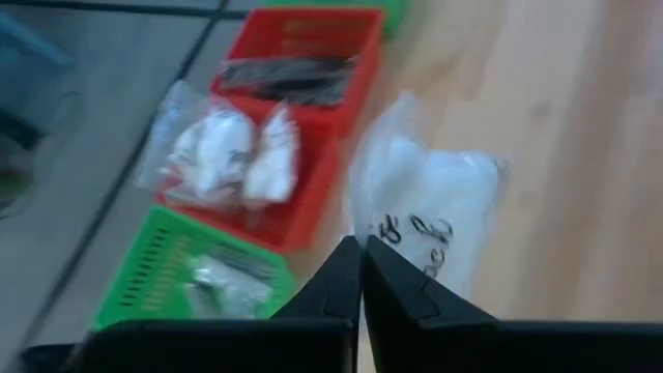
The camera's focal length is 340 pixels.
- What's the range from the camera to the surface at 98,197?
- 71.9 in
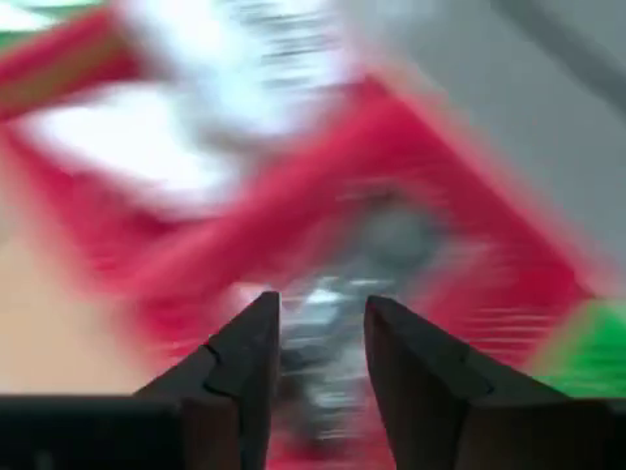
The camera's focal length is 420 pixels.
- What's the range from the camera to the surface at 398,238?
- 8.4 in
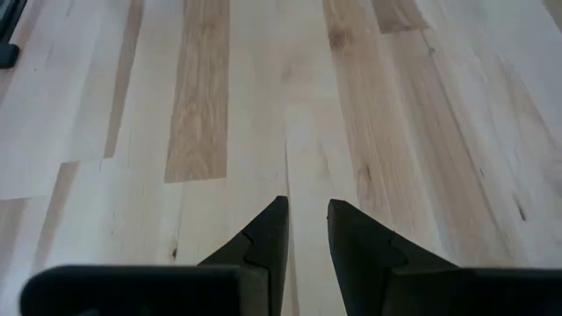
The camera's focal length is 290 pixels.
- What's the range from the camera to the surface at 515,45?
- 8.7 in
